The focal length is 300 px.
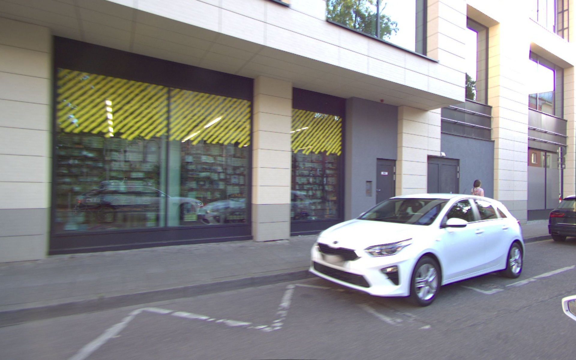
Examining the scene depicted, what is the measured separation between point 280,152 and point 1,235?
5.34 metres

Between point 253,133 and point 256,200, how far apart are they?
1.61 metres

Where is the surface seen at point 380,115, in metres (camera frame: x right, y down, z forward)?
(2.85, -2.03, 9.29)

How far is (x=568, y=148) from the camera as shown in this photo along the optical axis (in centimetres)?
1677

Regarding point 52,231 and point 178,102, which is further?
point 178,102

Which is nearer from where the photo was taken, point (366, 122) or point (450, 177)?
point (366, 122)

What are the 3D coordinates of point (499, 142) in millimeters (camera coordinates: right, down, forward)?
(9027, -1640, 12731)

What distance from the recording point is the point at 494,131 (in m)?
12.6

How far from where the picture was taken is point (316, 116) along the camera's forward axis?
834 centimetres

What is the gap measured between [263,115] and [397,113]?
487cm

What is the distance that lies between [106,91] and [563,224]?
40.7 feet

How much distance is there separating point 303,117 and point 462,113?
747cm

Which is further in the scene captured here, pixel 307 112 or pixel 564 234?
pixel 564 234

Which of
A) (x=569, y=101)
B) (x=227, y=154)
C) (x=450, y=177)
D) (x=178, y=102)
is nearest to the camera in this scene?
(x=178, y=102)

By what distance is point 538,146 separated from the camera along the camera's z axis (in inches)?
603

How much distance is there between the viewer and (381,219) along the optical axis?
4.68 metres

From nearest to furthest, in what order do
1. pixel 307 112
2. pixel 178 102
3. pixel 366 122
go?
pixel 178 102 → pixel 307 112 → pixel 366 122

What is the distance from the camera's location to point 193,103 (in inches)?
261

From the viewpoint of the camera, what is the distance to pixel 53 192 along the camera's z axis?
542 centimetres

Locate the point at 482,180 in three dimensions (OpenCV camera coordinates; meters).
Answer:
(8.07, -0.09, 12.37)

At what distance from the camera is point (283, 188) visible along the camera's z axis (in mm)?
7397

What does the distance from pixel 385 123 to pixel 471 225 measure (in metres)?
5.37

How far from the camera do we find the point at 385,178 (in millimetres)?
9469
